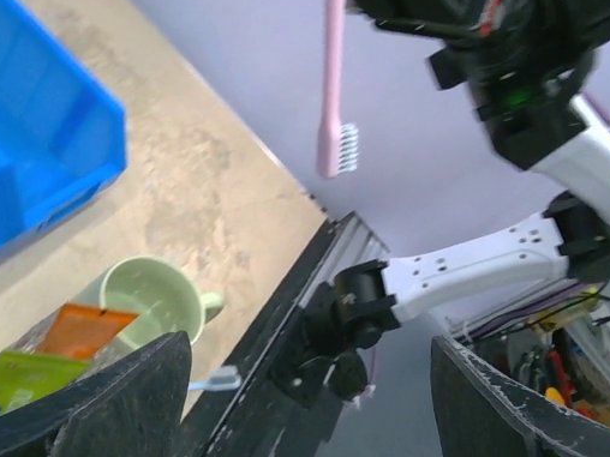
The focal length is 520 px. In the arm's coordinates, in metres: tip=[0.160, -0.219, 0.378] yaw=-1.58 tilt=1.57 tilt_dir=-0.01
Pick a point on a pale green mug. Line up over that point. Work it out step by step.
Pale green mug: pixel (142, 286)
Going straight down, the gripper lands: below the image
Offset right in the image ≈ 0.034 m
Offset up in the image ≈ 0.214 m
Image right, in the arm's axes = (cos(yaw), sin(yaw)) = (cos(-1.58), sin(-1.58)) = (-0.009, -1.000)
Image up, in the arm's axes = (-sin(yaw), cos(yaw)) = (1.000, -0.009)
Move = offset right * image right + offset up * image up = 0.034 * (-0.009, -1.000) + 0.214 * (1.000, -0.009) = (0.214, -0.036) m
New position = tip + move = (0.160, -0.219) + (0.214, -0.036) = (0.374, -0.255) m
Length of the move = sqrt(0.214^2 + (-0.036)^2) = 0.217 m
Lined up before moving (within 0.02 m)? 0.217 >= 0.02, so no
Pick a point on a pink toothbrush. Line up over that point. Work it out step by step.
Pink toothbrush: pixel (336, 136)
Going straight down, the gripper lands: below the image
Offset right in the image ≈ 0.004 m
Offset up in the image ≈ 0.096 m
Image right, in the arm's axes = (cos(yaw), sin(yaw)) = (cos(-1.58), sin(-1.58)) = (-0.009, -1.000)
Image up, in the arm's axes = (-sin(yaw), cos(yaw)) = (1.000, -0.009)
Move = offset right * image right + offset up * image up = 0.004 * (-0.009, -1.000) + 0.096 * (1.000, -0.009) = (0.096, -0.005) m
New position = tip + move = (0.160, -0.219) + (0.096, -0.005) = (0.256, -0.224) m
Length of the move = sqrt(0.096^2 + (-0.005)^2) = 0.096 m
Lined up before moving (within 0.02 m)? 0.096 >= 0.02, so no
